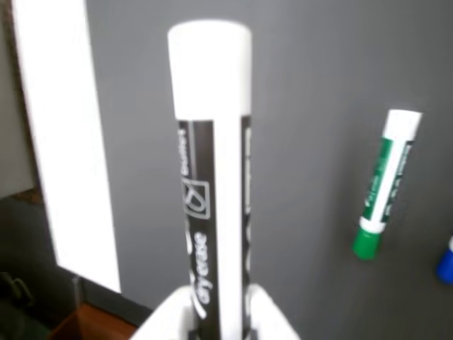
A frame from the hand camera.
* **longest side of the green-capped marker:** 4.3 inches
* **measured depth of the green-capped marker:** 6.4 inches
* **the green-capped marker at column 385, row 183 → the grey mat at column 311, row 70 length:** 3.8 inches
